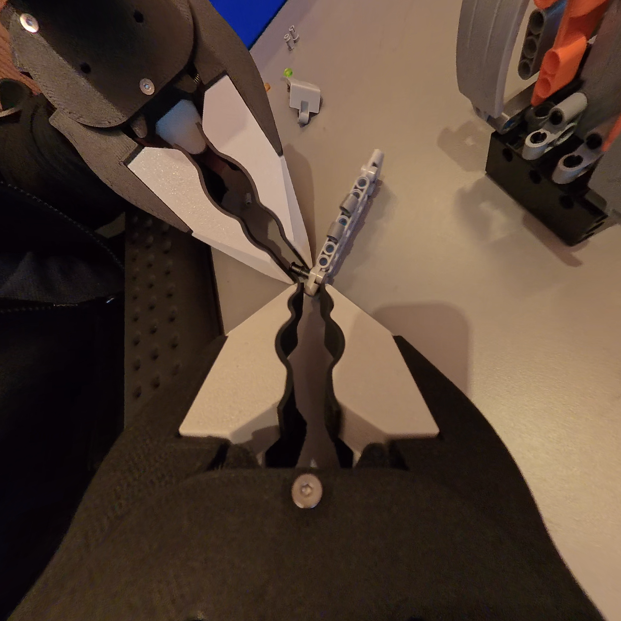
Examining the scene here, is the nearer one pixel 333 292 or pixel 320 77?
pixel 333 292

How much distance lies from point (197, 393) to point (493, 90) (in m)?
0.145

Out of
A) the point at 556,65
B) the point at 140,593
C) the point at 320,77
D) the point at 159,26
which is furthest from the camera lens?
the point at 320,77

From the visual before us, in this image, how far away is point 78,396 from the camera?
208 mm

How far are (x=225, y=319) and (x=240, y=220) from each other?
0.085m

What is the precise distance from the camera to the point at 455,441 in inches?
2.45

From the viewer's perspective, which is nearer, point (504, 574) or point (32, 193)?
point (504, 574)

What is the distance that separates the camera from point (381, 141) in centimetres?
17.3

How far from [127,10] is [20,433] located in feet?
0.821

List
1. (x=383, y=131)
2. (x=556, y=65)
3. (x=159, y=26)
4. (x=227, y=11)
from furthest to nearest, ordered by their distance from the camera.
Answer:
(x=227, y=11), (x=383, y=131), (x=159, y=26), (x=556, y=65)

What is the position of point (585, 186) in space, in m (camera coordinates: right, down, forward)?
(0.102, -0.046, 0.097)

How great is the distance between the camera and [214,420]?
0.216 ft

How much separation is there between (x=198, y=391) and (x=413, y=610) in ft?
0.202

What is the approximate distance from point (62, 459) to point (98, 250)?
0.188m

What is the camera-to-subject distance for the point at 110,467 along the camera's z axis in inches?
2.21

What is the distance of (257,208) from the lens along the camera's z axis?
21.4 cm

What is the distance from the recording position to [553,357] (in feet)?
0.353

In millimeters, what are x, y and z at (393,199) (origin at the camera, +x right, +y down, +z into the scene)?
(50, -67, 159)

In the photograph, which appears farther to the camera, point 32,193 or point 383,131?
point 32,193

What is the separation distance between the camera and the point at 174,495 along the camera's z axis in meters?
0.049

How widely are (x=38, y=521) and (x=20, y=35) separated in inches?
11.25

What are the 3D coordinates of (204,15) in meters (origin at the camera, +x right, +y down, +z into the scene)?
(-0.046, -0.129, 0.114)

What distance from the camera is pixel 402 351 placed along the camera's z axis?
0.289ft
